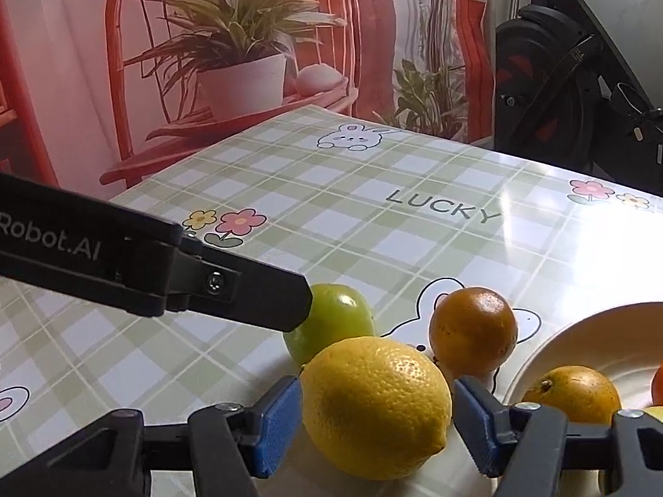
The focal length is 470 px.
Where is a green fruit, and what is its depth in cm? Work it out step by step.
Position in the image: (340, 312)
Edges: (284, 336), (365, 301)
Apparent span = sqrt((365 - 284)**2 + (336 - 301)**2) = 88 px
Real span ~ 4.3 cm
Depth = focal length * real span / apparent span = 470 * 4.3 / 88 = 23.0 cm
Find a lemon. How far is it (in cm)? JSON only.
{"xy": [376, 406], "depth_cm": 15.9}
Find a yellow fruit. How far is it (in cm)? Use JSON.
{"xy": [582, 392], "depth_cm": 15.8}
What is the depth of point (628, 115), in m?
0.71
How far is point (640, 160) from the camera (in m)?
0.94
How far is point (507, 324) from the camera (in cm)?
20.9
